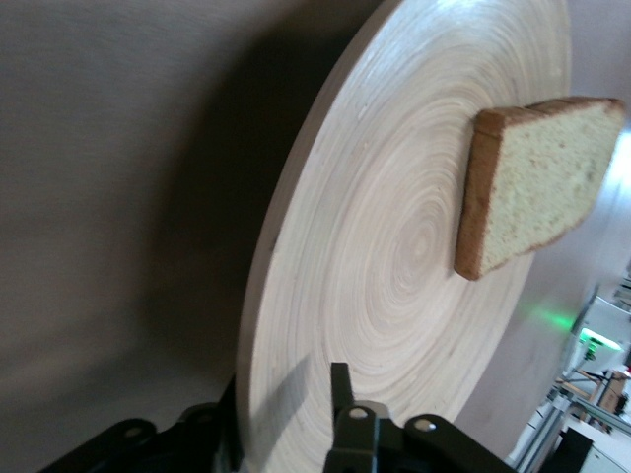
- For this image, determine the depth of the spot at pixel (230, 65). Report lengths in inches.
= 5.2
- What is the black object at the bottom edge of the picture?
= A robot gripper
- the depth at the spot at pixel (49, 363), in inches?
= 4.8
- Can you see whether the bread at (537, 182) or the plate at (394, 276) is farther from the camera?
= bread
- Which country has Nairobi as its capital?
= Kenya
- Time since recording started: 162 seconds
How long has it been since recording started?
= 162 seconds
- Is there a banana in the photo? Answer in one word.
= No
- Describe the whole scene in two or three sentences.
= A slice of bread with a brown crust rests on a round, pale wooden board with a pattern of concentric rings. The black fingers of a gripper reach in from the bottom, with one on either side of the board's rim. The surface around it is a plain greyish brown, and a cluttered, bright background with a green light shows at the lower right.
